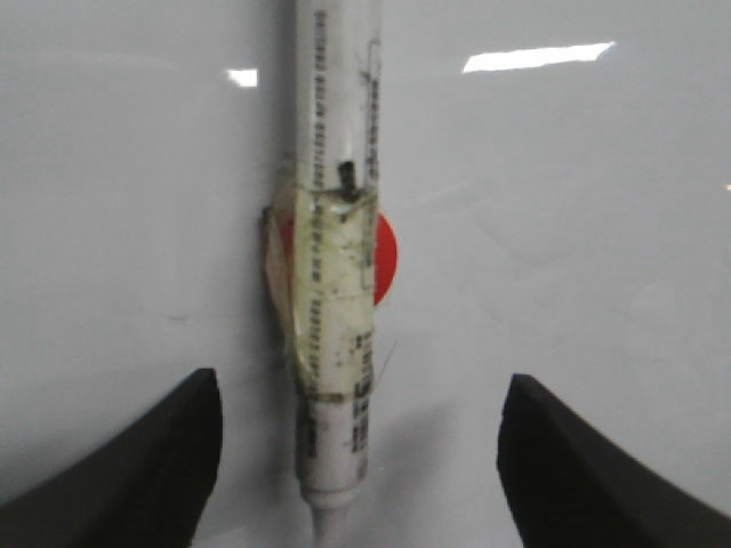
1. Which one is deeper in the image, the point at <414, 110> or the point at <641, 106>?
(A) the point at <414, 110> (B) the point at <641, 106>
(B)
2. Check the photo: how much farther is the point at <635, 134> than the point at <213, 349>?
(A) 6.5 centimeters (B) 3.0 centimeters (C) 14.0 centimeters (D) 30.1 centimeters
(B)
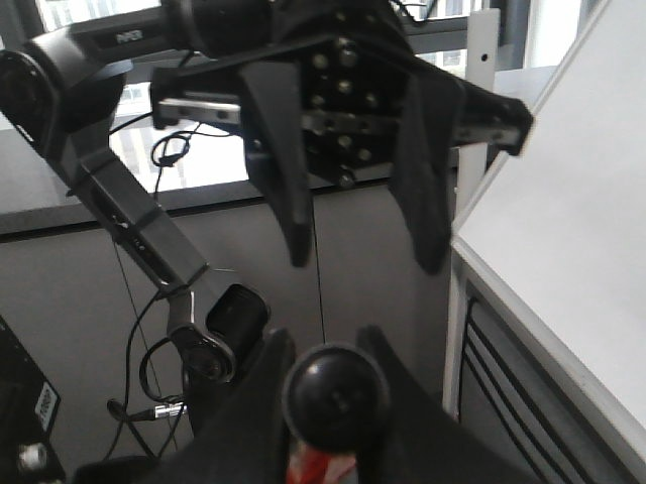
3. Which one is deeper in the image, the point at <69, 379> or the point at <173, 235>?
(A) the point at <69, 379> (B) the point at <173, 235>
(A)
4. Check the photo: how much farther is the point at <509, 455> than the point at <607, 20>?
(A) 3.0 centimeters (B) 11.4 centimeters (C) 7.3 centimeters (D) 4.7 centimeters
(B)
